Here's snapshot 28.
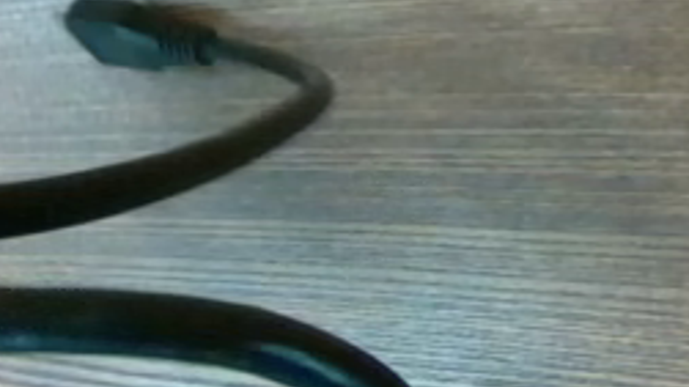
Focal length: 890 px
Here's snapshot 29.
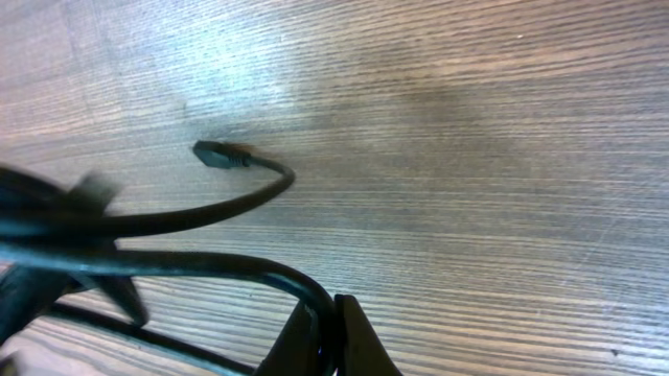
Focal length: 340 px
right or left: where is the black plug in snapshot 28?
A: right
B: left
B
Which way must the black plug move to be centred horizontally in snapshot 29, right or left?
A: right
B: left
A
